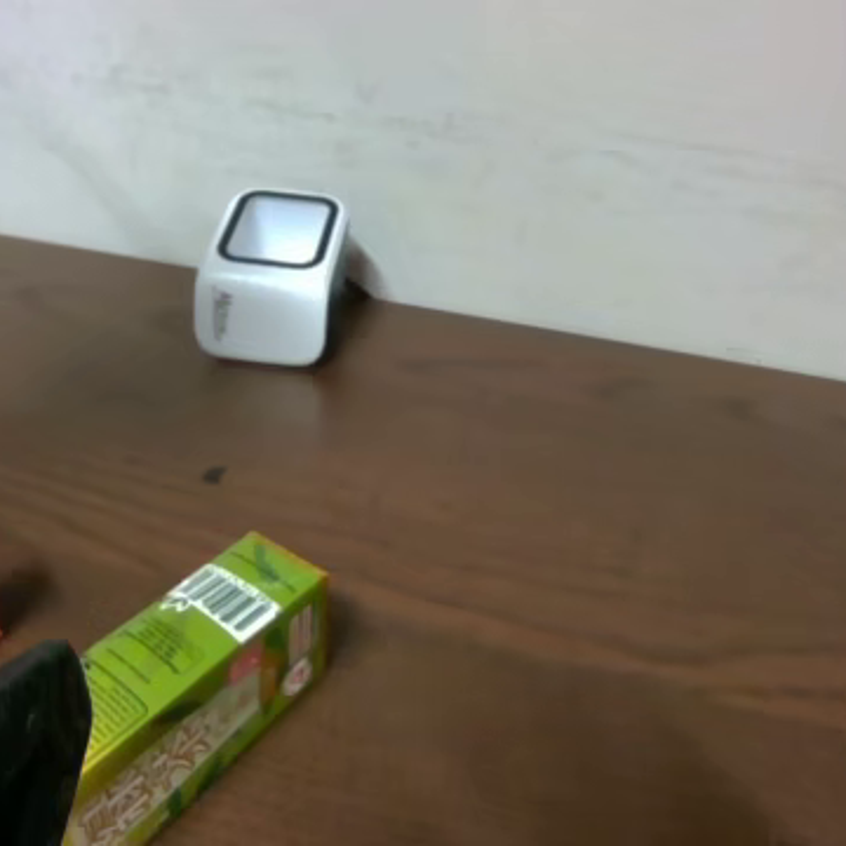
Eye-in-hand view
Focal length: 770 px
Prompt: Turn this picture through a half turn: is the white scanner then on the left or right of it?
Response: right

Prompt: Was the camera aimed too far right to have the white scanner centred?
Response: yes

